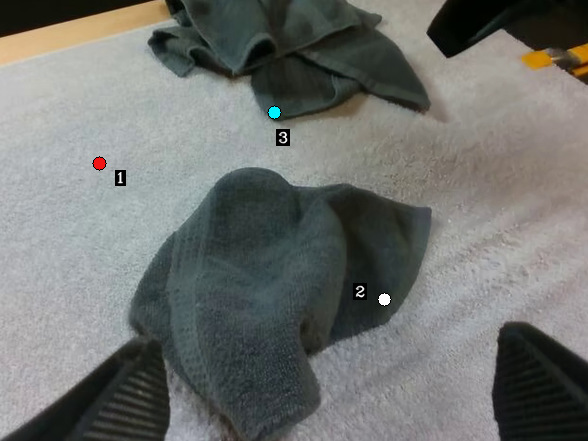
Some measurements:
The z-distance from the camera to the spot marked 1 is 52 cm.
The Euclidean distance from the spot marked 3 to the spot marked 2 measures 23 cm.
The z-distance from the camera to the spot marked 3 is 57 cm.
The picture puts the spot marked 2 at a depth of 44 cm.
